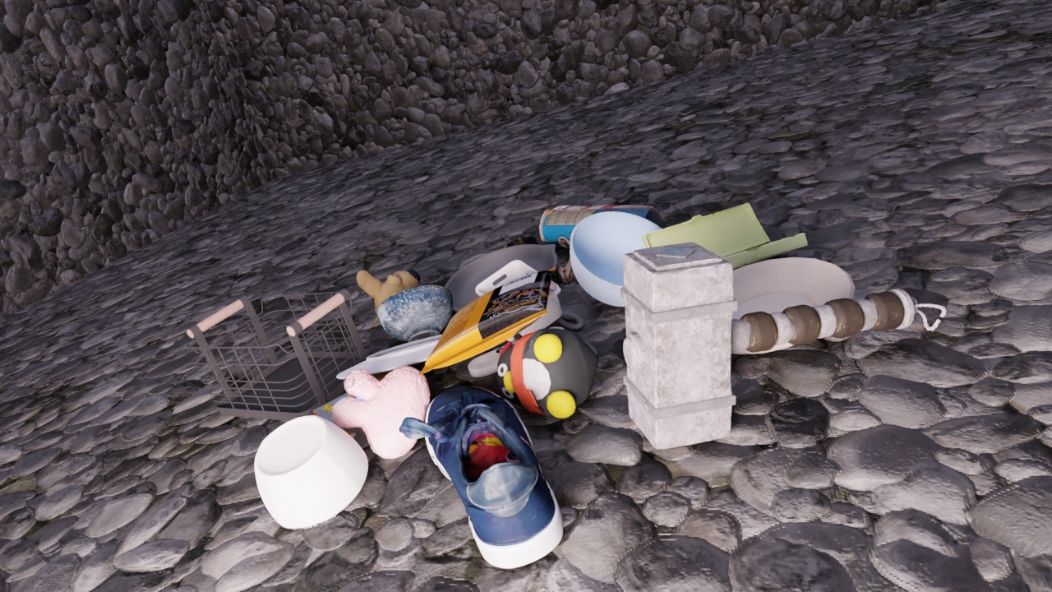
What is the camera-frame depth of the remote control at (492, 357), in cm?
98.7
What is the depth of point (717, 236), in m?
0.96
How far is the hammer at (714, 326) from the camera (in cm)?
71.3
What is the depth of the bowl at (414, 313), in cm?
110.9
